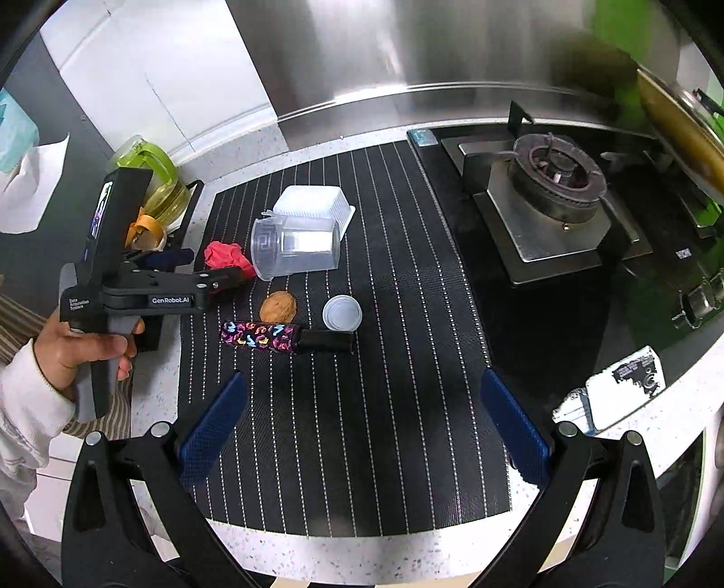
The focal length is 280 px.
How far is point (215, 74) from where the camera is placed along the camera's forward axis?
253mm

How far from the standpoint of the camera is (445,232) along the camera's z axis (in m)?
0.261

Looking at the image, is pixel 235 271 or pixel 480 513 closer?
pixel 480 513

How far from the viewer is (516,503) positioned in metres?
0.142

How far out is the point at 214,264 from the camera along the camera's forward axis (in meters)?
0.254

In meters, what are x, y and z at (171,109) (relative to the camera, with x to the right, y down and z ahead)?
(-0.286, -0.277, 0.275)

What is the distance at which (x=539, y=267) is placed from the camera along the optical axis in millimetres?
214

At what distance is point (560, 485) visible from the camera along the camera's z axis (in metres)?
0.042

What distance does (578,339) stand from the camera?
0.595 feet

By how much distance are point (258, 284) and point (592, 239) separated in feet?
1.154

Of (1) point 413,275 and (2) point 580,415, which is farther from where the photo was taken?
(1) point 413,275

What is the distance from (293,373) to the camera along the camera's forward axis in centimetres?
22.7

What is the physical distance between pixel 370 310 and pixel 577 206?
230mm

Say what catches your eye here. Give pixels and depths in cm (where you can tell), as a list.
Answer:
- crumpled red paper ball (226,258): 25.8 cm
- pan (683,131)
- white card (627,385)
- gas stove (557,181): 22.0 cm
- upturned white tray (315,206): 26.0 cm
- black striped mat (362,430): 19.5 cm

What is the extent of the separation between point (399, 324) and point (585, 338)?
0.168m

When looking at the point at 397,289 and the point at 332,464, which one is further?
the point at 397,289

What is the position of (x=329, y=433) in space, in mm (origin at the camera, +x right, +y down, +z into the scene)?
(-25, 109, 199)

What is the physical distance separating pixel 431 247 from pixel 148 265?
275 mm
